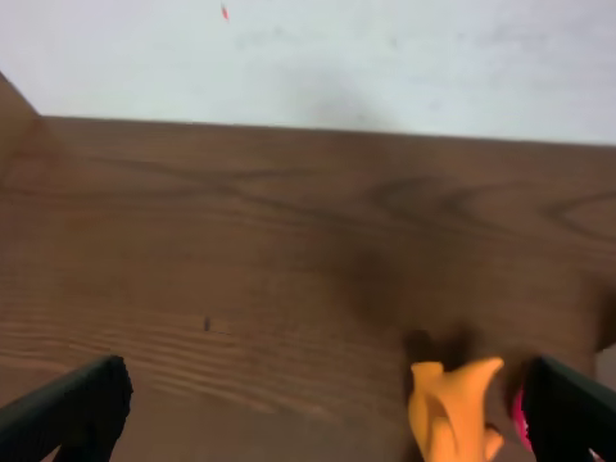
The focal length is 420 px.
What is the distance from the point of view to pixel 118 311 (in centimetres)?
46.4

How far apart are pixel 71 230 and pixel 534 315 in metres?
0.543

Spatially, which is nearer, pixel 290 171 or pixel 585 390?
pixel 585 390

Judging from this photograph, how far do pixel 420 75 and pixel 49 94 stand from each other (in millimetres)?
516

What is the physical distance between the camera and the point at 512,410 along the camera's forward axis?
364mm

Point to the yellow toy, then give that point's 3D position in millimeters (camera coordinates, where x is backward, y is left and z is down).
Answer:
(454, 404), at (-316, -113, 134)

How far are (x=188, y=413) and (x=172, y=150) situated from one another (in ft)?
1.124

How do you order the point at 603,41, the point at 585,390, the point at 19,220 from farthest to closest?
the point at 19,220 > the point at 603,41 > the point at 585,390

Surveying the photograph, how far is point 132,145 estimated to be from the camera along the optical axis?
591 mm

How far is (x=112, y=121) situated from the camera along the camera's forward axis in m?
0.621

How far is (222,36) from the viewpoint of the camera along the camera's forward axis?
46.1 cm

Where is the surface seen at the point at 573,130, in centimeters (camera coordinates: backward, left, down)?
(-48.3, -31.5, -12.0)

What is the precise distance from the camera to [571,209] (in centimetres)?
45.4

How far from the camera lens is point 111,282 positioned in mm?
483

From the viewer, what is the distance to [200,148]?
0.572m

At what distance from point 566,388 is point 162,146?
585 mm

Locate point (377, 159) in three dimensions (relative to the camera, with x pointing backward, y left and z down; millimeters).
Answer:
(-524, -88, -90)

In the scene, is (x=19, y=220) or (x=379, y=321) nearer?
(x=379, y=321)
